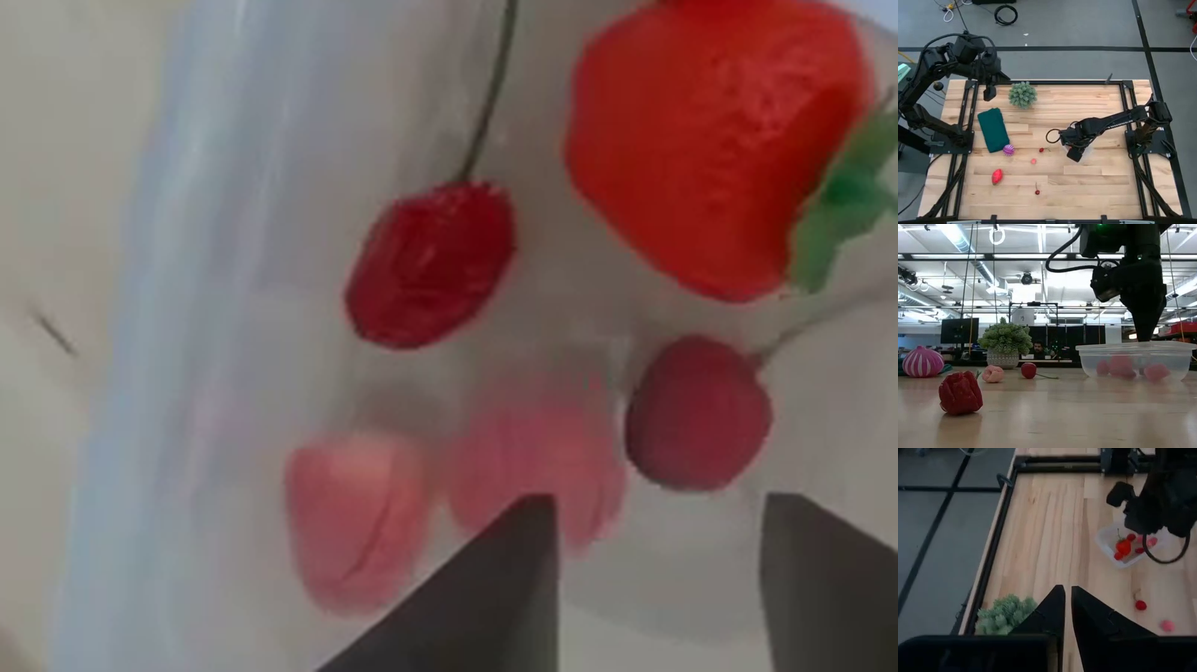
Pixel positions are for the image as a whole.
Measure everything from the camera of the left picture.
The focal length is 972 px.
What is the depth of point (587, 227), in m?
0.16
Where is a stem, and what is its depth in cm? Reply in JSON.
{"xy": [498, 64], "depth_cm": 14.8}
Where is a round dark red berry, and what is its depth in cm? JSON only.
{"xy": [696, 414], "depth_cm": 15.1}
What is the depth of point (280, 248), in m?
0.16
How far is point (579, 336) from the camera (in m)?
0.16
